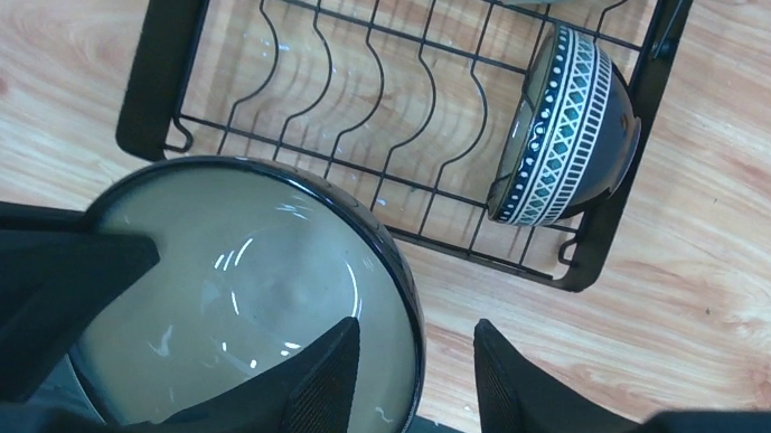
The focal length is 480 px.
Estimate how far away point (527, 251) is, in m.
0.347
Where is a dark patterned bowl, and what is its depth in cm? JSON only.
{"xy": [575, 128], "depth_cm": 22.5}
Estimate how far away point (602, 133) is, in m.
0.231
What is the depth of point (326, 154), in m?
0.338
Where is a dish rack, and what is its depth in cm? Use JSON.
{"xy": [360, 90], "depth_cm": 33.4}
